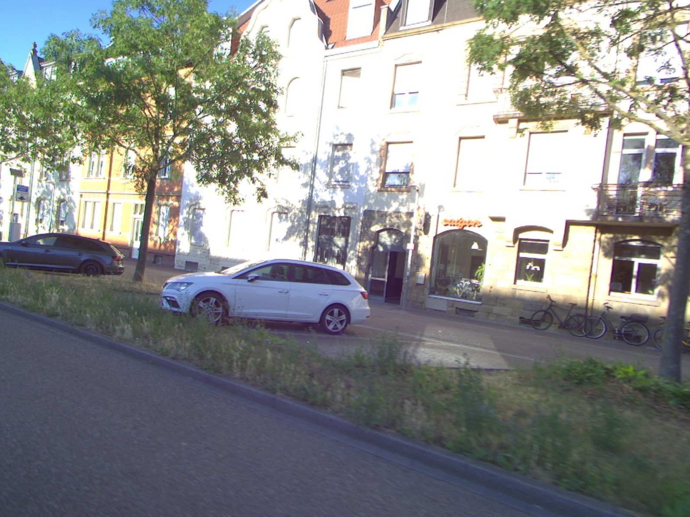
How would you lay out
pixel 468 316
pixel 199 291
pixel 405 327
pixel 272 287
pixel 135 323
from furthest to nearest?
pixel 468 316
pixel 405 327
pixel 272 287
pixel 199 291
pixel 135 323

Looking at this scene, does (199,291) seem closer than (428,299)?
Yes

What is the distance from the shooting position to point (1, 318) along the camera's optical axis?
22.7ft

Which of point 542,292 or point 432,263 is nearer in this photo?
point 542,292

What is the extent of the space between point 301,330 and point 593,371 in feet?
17.5

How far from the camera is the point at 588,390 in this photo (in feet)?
20.1

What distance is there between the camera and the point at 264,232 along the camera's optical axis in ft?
70.3

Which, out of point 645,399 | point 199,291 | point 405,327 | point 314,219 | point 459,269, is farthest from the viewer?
point 459,269

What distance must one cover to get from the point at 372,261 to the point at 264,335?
40.1 ft

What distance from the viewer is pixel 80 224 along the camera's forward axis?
29.8 m

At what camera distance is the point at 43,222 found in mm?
32624

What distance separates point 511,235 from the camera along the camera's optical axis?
50.0ft

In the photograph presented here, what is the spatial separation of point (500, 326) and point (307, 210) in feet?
33.0

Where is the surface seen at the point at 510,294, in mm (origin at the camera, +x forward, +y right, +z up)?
(15565, 5943, -1257)

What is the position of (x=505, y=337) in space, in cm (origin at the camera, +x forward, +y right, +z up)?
(1225, 455, -216)

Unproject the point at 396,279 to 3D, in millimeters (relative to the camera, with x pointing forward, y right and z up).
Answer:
(22306, 2703, -1055)

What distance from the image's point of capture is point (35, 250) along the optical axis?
13.3 metres

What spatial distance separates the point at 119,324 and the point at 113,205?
2538 centimetres

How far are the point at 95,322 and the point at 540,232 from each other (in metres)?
13.9

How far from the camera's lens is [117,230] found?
2820 cm

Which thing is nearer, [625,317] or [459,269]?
[625,317]

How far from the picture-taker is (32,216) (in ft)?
110

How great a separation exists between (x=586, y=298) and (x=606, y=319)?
34.0 inches
